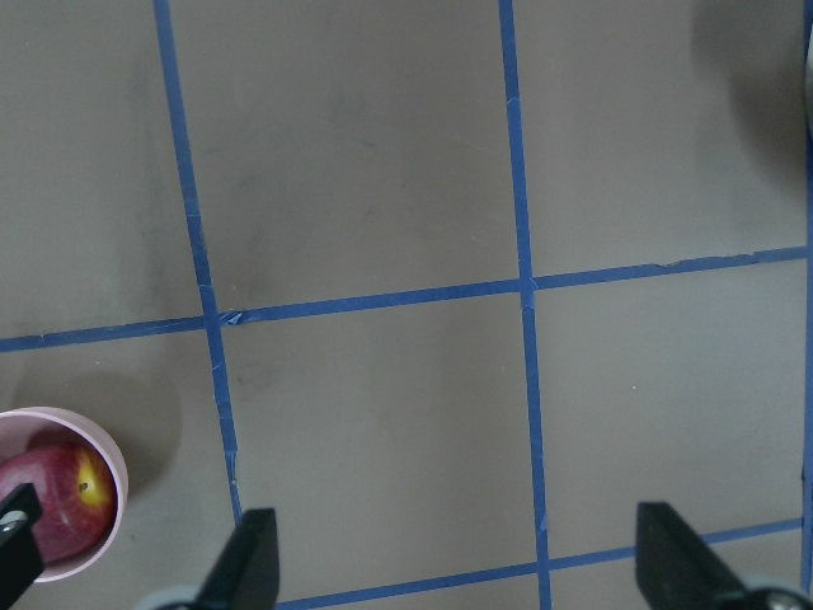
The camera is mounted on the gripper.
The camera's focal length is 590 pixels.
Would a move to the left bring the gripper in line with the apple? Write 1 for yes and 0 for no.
1
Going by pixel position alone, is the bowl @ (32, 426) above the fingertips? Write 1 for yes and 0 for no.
1
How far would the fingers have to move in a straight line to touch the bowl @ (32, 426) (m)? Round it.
0.38 meters
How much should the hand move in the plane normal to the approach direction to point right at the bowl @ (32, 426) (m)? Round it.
left 0.28 meters and down 0.05 meters
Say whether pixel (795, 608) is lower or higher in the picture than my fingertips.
lower
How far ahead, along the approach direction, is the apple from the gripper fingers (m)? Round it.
0.22 meters
